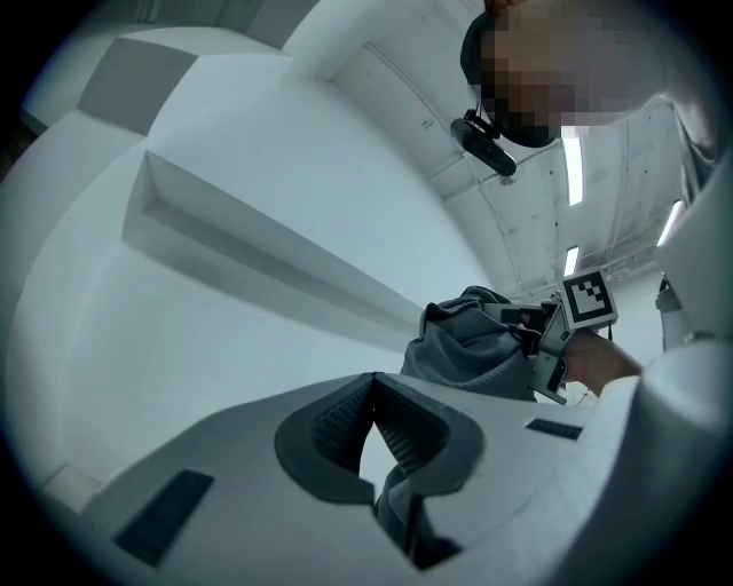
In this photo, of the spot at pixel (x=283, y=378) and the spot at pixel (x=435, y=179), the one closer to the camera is the spot at pixel (x=283, y=378).
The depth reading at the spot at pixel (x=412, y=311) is 26.5 inches.
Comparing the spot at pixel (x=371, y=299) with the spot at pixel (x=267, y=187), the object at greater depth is the spot at pixel (x=371, y=299).
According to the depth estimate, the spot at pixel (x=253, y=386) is 12.8 inches from the camera.
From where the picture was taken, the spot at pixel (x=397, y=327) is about 29.8 inches away.
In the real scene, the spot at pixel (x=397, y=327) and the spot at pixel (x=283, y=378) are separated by 20.2 inches, point to point.
